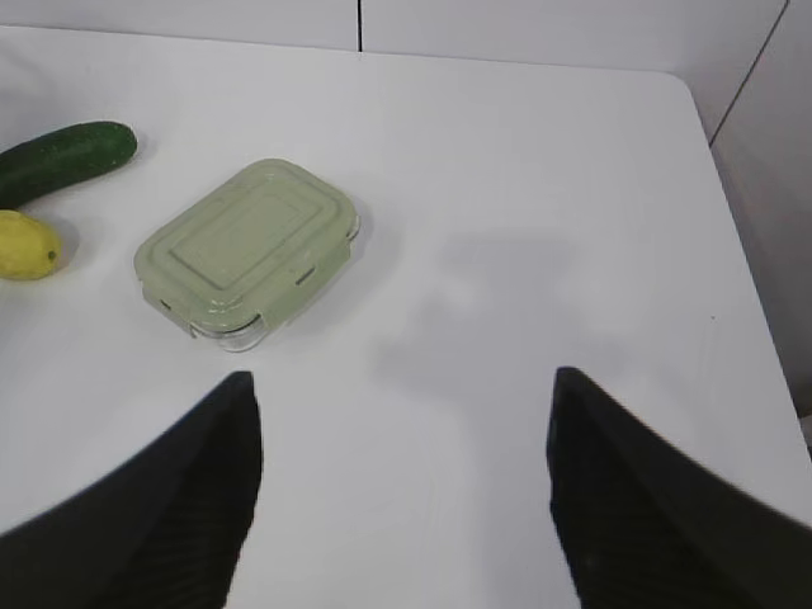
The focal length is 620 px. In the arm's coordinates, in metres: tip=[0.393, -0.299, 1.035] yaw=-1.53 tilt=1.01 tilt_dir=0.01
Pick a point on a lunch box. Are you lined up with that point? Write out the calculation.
Lunch box: at (248, 248)
Going straight down, the gripper lands at: (371, 597)
Error right in the picture: about -0.087 m
Error up in the picture: about 0.204 m
Picture right, in the arm's axes = (cos(yaw), sin(yaw)) = (cos(-1.53), sin(-1.53)) = (0.041, -0.999)
Picture up, in the arm's axes = (-sin(yaw), cos(yaw)) = (0.999, 0.041)
Move = error right * picture right + error up * picture up = -0.087 * (0.041, -0.999) + 0.204 * (0.999, 0.041) = (0.200, 0.095) m
Target = tip + move = (0.393, -0.299) + (0.200, 0.095) = (0.593, -0.204) m
Distance to move = sqrt(0.200^2 + 0.095^2) = 0.221 m
Lined up (within 0.02 m)? 0.221 >= 0.02, so no
